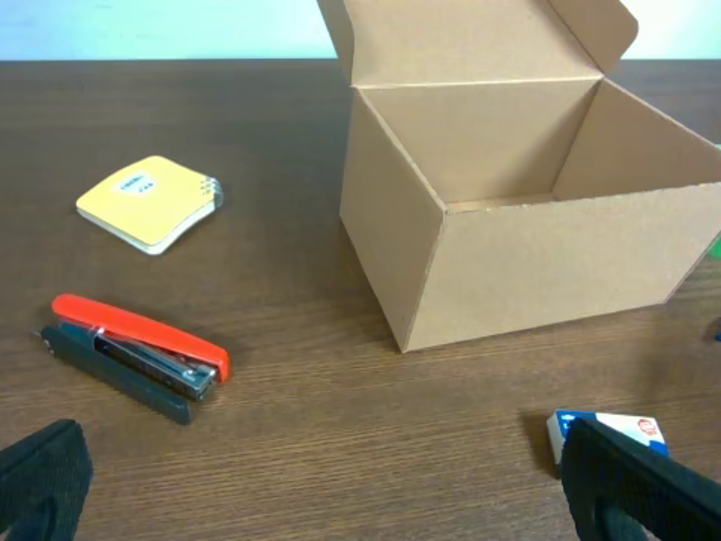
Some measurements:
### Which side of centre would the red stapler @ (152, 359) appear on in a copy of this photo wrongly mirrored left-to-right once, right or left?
right

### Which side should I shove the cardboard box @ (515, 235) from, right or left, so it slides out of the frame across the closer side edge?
left

